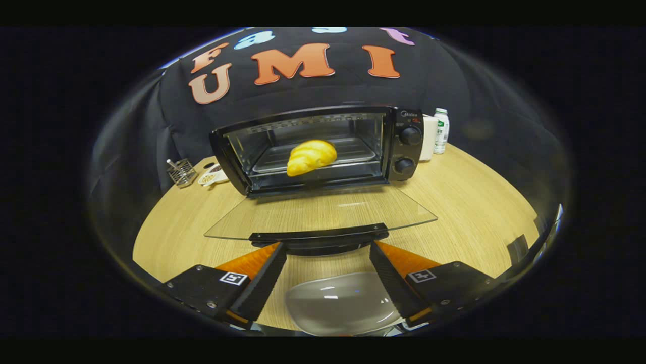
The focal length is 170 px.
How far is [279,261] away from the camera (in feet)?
0.415

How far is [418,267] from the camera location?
86mm

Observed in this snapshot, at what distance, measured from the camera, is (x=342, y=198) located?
31.6cm

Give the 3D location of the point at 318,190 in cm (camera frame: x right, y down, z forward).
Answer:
(-1.5, 0.4, 32.0)

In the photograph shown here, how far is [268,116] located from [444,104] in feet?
3.272

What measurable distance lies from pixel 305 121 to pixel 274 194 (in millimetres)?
176

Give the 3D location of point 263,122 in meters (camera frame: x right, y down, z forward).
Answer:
(-0.102, -0.123, 0.231)

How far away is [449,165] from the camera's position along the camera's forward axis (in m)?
0.391

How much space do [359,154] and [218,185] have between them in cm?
42.1

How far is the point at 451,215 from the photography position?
0.231 m

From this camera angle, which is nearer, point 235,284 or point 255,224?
point 235,284

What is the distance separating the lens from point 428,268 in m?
0.081

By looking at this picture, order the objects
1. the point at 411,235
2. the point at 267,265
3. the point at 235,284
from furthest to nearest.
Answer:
the point at 411,235
the point at 267,265
the point at 235,284

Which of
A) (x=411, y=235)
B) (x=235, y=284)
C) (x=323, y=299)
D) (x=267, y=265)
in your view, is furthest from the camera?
(x=411, y=235)

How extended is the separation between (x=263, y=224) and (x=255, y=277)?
0.204m

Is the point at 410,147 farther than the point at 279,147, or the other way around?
the point at 279,147

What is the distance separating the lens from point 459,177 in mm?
333

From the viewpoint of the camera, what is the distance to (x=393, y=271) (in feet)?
0.286

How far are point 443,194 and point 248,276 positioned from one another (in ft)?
1.183

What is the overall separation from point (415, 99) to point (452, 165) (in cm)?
57.7

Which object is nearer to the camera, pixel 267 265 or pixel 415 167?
pixel 267 265

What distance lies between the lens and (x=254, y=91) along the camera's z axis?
0.658 m

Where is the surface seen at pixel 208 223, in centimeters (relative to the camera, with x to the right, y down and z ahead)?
(-25.5, 8.6, 28.4)
